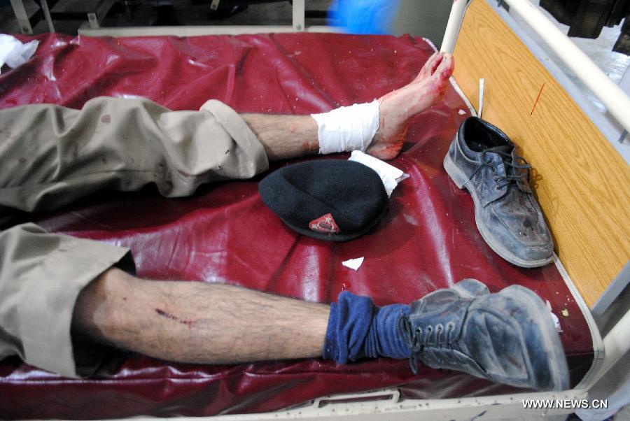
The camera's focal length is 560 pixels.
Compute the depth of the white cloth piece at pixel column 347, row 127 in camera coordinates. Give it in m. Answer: 0.998 meters
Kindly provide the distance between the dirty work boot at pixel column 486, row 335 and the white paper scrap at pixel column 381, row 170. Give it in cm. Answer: 37.8 centimeters
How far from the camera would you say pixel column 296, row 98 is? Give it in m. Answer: 1.148 meters
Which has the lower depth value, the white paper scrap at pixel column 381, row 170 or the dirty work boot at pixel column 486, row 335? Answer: the dirty work boot
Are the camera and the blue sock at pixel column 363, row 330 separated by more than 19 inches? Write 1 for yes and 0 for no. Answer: 1
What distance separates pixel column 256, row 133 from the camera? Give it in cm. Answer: 95.5 centimeters
